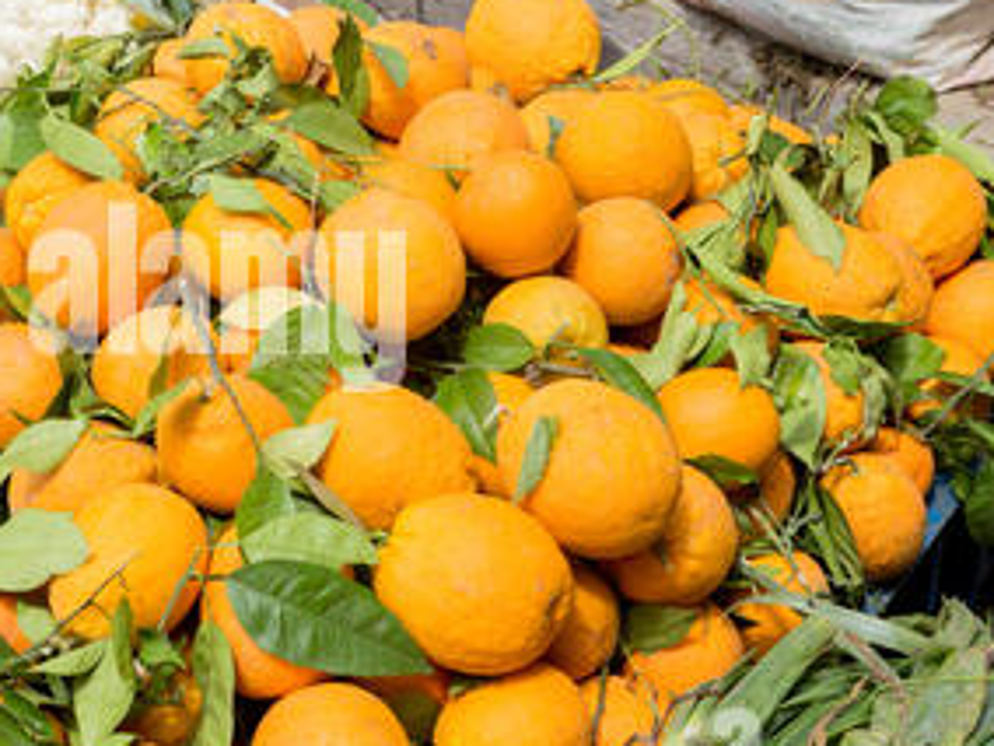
How much jaw opening does the orange at <474, 583> require? 7.5 cm.
how long the green leaf at <320, 621> in real life 8.5 cm.
So how far away from us is the green leaf at <320, 621> in this picture? 77.9 cm.
Any idea how far the pile of oranges at <400, 460> is from the orange at <474, 583>? 6.7 cm.
